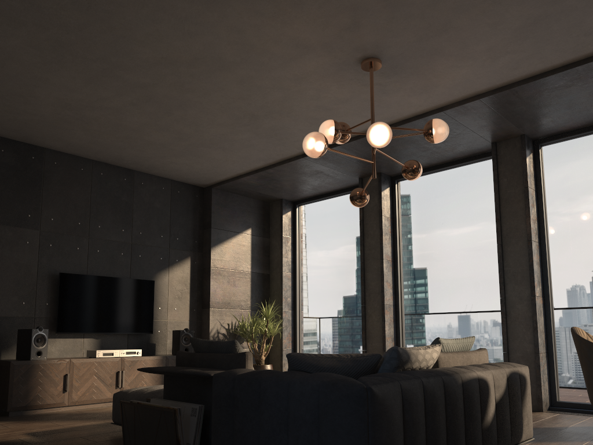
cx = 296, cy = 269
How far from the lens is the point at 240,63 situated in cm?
429

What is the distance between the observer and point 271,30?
12.6 ft

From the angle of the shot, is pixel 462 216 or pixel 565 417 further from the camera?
pixel 462 216

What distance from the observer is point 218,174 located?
7189mm

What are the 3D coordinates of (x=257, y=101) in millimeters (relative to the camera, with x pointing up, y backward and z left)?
(1635, -4970, 380)

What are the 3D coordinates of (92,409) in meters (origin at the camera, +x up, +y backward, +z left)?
(-1.54, -5.61, 2.24)

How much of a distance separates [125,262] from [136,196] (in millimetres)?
929

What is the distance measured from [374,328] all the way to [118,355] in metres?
3.27

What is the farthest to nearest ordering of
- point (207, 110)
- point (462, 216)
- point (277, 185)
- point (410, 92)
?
point (277, 185) > point (462, 216) > point (207, 110) > point (410, 92)

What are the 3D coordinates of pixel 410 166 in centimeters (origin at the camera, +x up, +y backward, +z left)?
(94, -467, -104)

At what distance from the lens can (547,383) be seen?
5.46 metres

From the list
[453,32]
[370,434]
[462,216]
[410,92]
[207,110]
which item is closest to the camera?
[370,434]

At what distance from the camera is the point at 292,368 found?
110 inches

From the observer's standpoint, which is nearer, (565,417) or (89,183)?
(565,417)

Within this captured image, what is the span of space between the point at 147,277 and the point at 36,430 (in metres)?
2.90

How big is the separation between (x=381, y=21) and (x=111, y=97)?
2655 millimetres

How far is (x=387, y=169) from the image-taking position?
6.87 meters

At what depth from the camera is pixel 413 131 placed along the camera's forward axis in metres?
5.61

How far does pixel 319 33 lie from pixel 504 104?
213 cm

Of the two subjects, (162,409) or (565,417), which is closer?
(162,409)

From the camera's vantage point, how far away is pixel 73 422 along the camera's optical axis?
15.6 feet

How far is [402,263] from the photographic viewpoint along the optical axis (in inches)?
274

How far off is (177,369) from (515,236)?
13.5ft
